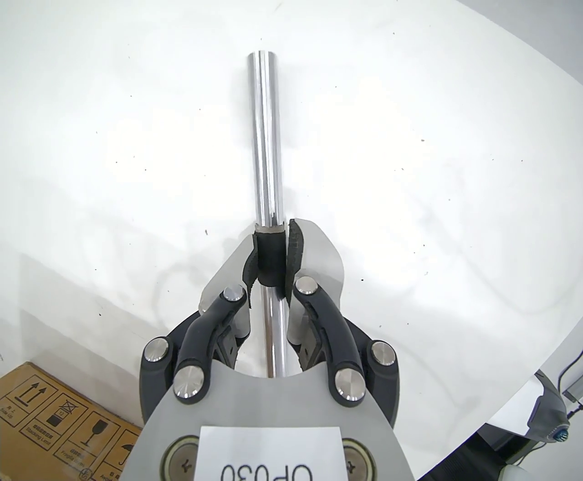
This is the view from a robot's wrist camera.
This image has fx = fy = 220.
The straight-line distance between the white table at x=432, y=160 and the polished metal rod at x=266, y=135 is 9.3 centimetres.
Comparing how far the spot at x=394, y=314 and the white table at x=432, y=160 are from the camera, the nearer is the white table at x=432, y=160.
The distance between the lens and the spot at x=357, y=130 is 11.8 centimetres.
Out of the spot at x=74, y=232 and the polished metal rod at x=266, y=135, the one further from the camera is the spot at x=74, y=232.
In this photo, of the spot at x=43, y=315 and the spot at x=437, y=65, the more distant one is the spot at x=43, y=315.
